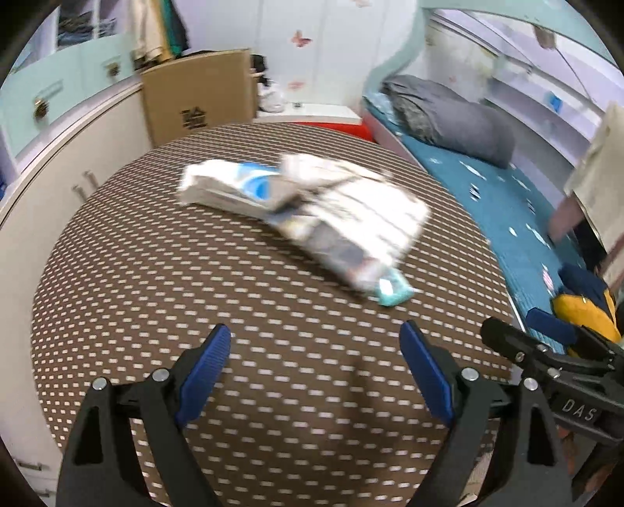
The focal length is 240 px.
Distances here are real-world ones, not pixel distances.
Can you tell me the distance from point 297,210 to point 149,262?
14.3 cm

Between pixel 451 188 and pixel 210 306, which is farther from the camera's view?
pixel 451 188

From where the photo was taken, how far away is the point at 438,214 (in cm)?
26.0

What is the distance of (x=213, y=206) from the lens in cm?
22.6

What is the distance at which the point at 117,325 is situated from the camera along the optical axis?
14.2 centimetres

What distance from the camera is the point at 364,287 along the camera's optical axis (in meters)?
0.17

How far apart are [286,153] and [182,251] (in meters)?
0.20

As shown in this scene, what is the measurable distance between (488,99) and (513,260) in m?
1.80

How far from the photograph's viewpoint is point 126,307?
15.2 cm

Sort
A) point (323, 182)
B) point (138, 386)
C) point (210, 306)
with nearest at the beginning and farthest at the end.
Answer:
point (138, 386) → point (210, 306) → point (323, 182)

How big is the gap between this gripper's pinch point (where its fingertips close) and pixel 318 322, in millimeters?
38

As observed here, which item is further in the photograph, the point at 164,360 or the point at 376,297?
the point at 376,297

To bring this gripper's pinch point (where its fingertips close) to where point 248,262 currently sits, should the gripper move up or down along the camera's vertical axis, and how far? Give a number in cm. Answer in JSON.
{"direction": "up", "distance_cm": 3.4}

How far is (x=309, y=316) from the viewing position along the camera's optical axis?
0.556ft

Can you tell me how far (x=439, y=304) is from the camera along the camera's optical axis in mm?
184

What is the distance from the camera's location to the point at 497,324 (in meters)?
0.11

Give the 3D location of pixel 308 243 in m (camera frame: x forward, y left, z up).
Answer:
(0.178, 0.004, 0.013)

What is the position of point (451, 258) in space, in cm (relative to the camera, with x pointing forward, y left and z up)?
(21.8, -14.1, 0.2)

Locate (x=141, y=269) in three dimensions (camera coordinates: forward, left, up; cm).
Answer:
(17.6, 15.6, -0.7)

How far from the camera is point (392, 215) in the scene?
195 millimetres

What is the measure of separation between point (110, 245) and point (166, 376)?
0.21 metres

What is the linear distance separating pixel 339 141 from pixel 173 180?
25.4 cm

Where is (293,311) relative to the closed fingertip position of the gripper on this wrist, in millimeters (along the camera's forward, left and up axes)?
(41, 15, -1)

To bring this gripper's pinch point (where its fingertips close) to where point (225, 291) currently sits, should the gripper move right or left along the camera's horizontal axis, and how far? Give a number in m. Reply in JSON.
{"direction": "left", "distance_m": 0.068}

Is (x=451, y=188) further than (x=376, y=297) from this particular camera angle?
Yes

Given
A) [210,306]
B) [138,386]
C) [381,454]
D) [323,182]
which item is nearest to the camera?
[138,386]

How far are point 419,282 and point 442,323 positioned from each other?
4.2 centimetres
